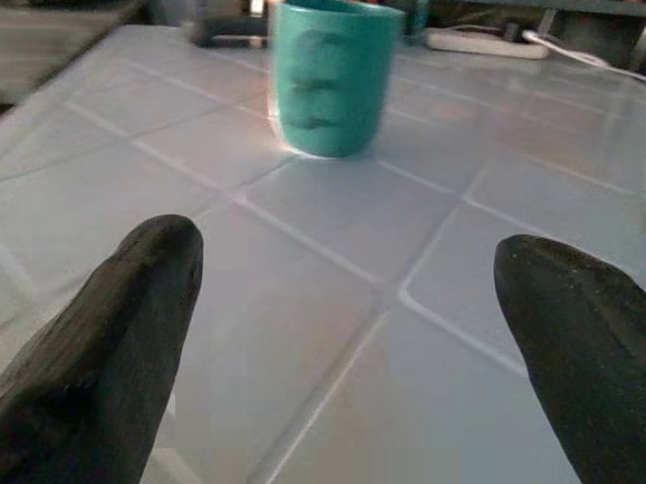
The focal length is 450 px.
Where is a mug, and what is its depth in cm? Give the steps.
Position in the image: (326, 77)
Edges: (272, 68), (387, 87)
Apparent size = √((387 - 272)² + (87 - 68)²) = 117 px
True size ≈ 7.2 cm
Depth = focal length × true size / apparent size = 450 × 7.2 / 117 = 27.7 cm
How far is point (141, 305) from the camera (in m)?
0.07
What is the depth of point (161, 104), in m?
0.38
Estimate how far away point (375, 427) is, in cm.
14.0
